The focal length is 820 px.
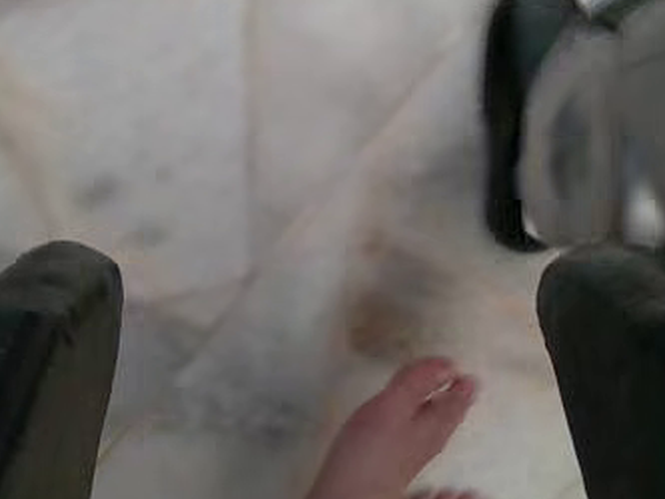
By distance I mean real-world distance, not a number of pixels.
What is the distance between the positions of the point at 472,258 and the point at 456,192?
5.3 centimetres

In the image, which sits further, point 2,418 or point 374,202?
point 374,202

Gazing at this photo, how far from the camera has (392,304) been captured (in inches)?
25.06

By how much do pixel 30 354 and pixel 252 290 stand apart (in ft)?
1.844

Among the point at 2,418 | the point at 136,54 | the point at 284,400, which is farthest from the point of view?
the point at 284,400

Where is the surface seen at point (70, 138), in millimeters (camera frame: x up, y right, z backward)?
(83, -195, -594)

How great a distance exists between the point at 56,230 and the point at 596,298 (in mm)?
574

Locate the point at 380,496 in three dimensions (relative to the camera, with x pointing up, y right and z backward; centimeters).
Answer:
(-15.5, 2.9, -51.8)

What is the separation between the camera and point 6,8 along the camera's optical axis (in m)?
0.569

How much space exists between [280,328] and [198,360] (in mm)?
70

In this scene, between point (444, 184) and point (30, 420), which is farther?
point (444, 184)

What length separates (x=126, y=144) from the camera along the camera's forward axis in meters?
0.596

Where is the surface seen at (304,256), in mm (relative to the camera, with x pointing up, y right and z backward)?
(-5, -22, -624)

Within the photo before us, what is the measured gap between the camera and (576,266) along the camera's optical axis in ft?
0.319

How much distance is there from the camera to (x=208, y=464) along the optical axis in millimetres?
667

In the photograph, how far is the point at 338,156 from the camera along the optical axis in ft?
1.984

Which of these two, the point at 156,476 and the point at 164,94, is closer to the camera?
the point at 164,94

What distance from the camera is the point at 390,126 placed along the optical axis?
1.971ft

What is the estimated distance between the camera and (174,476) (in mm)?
669

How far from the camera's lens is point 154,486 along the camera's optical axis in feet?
2.201

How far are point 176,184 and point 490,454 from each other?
0.331 metres

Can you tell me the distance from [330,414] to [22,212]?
28.9cm

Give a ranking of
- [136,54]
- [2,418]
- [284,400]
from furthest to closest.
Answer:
[284,400], [136,54], [2,418]
